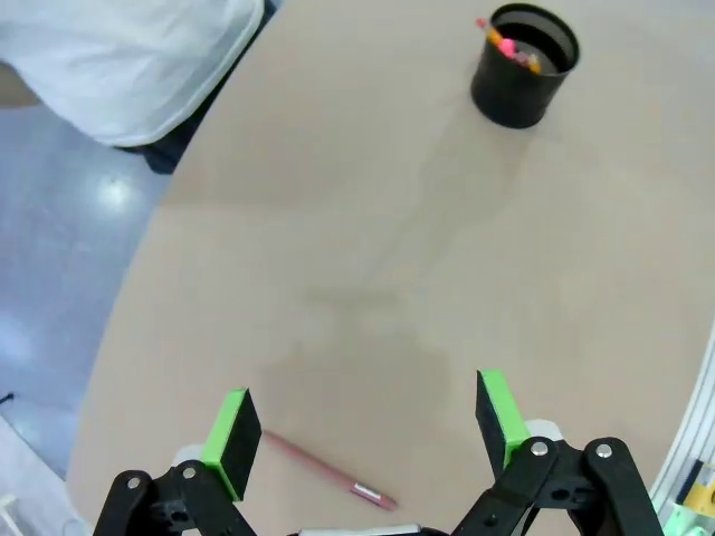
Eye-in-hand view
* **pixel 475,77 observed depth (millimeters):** 349
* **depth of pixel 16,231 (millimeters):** 1470
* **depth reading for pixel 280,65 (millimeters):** 394
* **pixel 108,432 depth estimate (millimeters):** 364
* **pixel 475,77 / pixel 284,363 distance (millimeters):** 327
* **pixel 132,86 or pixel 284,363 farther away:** pixel 132,86
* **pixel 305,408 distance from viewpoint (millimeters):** 352
